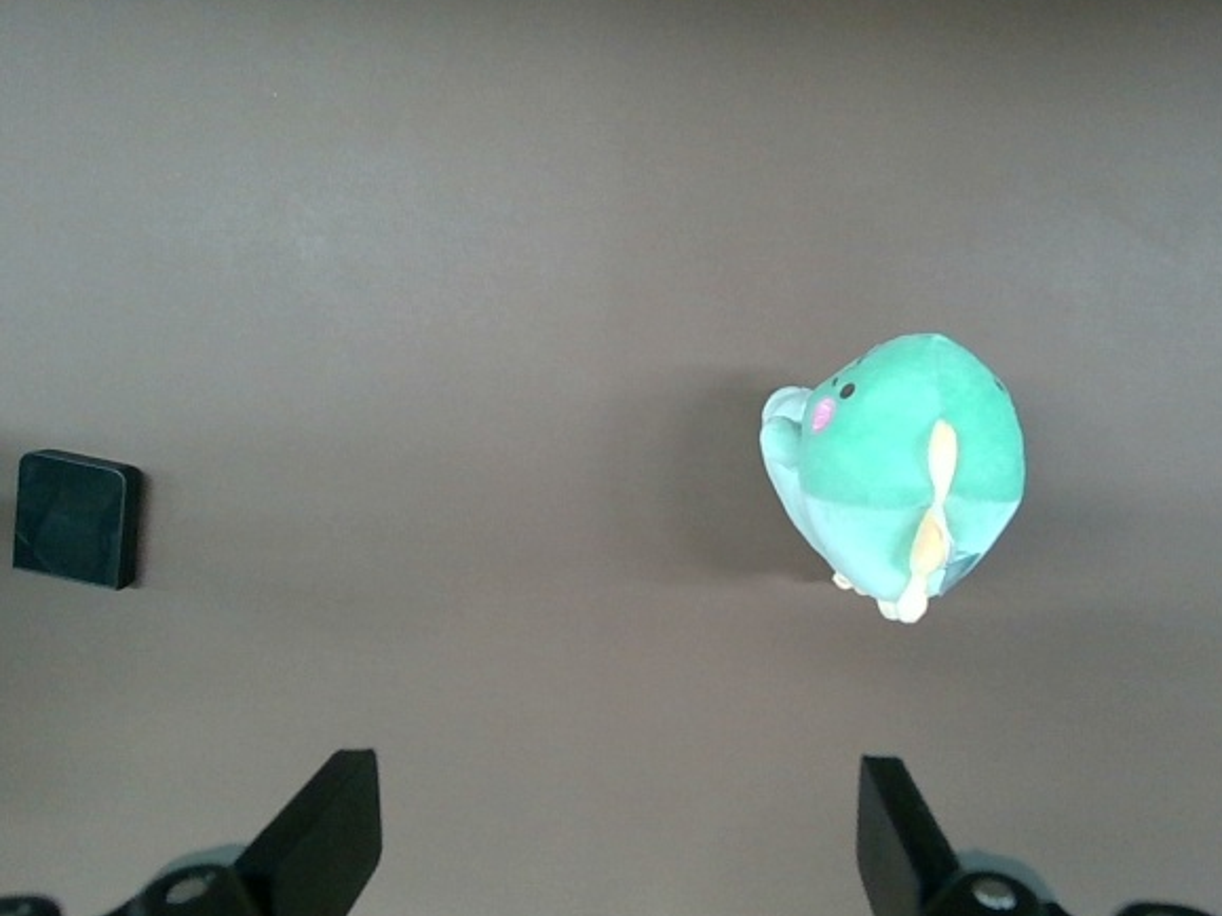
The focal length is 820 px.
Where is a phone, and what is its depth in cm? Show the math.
Pixel: (79, 518)
Opposite edges: (15, 514), (139, 523)
Size in the image = sqrt((139 - 15)**2 + (523 - 514)**2) = 124 px
Physical size ~ 7.8 cm
Depth = focal length * physical size / size in the image = 820 * 7.8 / 124 = 51.6 cm
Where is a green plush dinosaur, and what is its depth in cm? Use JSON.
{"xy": [900, 469], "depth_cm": 35.1}
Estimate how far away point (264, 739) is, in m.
0.576
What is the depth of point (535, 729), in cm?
56.8
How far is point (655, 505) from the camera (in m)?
0.539
